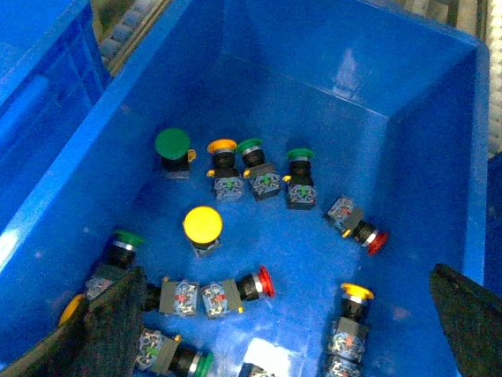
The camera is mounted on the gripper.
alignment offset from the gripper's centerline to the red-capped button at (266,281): Left by 0.1cm, down by 20.8cm
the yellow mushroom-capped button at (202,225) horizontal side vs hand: Left
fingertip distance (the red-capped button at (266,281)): 27.3cm
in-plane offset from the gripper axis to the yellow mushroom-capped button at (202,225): Left by 6.3cm, down by 14.6cm
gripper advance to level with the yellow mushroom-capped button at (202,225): 19.0cm
